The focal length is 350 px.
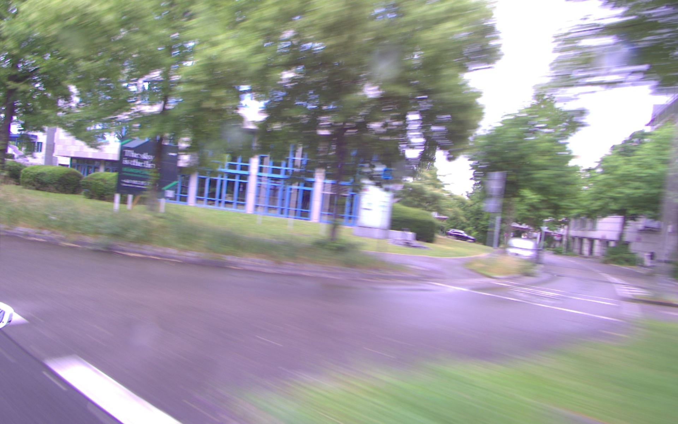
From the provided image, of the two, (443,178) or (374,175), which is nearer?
(374,175)

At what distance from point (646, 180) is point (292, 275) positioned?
25.6 metres

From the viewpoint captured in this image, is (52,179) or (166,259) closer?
(166,259)

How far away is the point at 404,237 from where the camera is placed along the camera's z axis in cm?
2246

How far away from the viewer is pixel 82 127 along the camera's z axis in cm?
998

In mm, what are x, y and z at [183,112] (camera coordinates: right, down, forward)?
(-4292, -2854, 9513)

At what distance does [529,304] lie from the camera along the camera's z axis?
9.11 metres

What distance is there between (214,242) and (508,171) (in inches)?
551

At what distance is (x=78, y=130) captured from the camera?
32.7 ft

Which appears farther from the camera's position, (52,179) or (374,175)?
(52,179)

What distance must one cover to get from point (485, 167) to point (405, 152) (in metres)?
7.07

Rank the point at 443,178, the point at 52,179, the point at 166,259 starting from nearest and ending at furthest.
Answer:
the point at 166,259 → the point at 52,179 → the point at 443,178

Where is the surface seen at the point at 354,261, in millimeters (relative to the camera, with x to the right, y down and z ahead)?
(422, 1150, 10280)

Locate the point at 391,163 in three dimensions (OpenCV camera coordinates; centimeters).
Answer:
(181, -199, 1251)

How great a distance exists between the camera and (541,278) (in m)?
15.5

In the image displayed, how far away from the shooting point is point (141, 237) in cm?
954

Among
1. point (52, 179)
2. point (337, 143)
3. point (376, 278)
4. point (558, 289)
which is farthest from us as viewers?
point (52, 179)

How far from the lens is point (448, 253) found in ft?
64.9

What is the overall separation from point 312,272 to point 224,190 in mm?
22877

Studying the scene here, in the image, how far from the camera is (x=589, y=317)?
8311 mm

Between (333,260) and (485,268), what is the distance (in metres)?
7.31

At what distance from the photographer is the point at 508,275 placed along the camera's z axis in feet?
46.8

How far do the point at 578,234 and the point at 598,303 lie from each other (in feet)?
174
